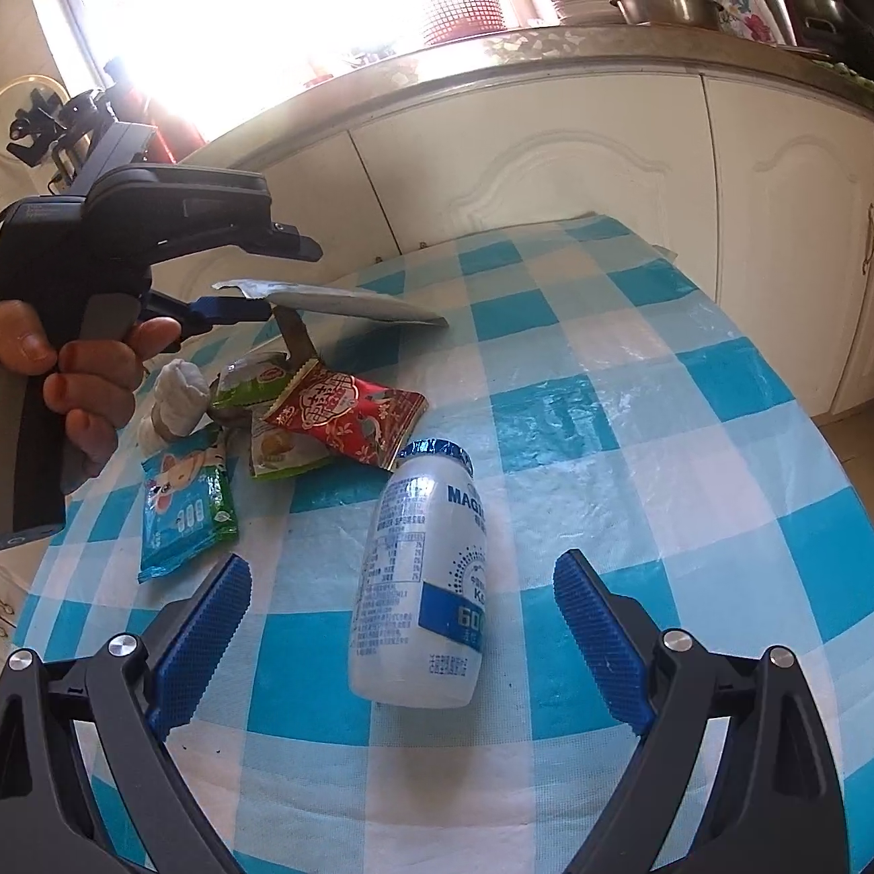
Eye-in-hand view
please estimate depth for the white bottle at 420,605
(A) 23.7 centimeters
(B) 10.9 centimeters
(B) 10.9 centimeters
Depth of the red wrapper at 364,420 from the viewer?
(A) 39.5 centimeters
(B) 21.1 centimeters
(B) 21.1 centimeters
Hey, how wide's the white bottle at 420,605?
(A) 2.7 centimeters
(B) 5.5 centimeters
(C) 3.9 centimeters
(C) 3.9 centimeters
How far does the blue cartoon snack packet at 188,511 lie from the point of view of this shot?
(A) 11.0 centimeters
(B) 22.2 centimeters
(B) 22.2 centimeters
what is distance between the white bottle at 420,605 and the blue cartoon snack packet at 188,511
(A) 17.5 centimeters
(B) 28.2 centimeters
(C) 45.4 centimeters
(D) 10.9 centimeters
(A) 17.5 centimeters
